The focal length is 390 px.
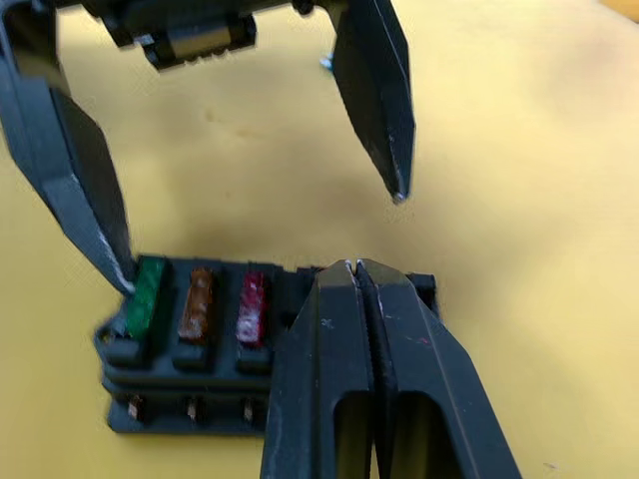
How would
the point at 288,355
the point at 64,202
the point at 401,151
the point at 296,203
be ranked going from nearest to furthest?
the point at 288,355
the point at 64,202
the point at 401,151
the point at 296,203

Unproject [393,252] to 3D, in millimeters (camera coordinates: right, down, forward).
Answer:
(30, 6, 155)

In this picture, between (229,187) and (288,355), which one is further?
(229,187)

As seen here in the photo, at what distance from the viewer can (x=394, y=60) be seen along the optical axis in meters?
0.11

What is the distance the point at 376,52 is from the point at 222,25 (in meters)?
0.05

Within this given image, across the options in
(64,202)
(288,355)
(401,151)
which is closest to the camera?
(288,355)

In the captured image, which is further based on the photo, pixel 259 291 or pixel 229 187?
pixel 229 187

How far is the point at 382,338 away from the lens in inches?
2.63

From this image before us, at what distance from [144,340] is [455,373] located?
75mm

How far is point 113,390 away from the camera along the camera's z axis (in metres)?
0.10

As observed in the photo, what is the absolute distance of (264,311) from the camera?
0.352 ft

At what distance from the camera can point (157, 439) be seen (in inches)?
4.36

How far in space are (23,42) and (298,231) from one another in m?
0.10

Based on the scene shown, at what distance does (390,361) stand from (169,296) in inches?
2.76

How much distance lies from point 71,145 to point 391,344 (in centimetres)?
8.6

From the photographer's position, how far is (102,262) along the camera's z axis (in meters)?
0.09

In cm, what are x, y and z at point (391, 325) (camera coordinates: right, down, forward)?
(1.3, 1.5, 6.8)

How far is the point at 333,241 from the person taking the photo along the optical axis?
0.506ft

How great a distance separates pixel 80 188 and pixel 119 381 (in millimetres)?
49

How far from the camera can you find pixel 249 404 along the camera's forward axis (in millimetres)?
108

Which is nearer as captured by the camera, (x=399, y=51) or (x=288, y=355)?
(x=288, y=355)

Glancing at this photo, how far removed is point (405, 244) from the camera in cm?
15.8

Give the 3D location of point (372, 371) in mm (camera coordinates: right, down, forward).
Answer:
(9, 22, 65)
